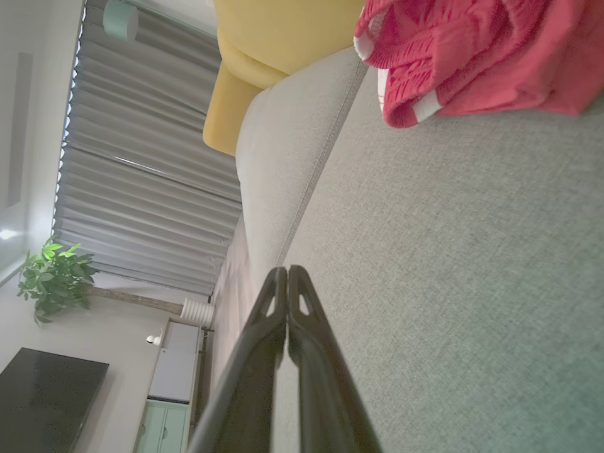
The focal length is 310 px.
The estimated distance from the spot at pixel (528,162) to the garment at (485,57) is five centimetres.
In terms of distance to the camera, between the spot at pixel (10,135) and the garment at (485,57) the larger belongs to the spot at pixel (10,135).
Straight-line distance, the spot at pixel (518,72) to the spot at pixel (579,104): three centimetres.
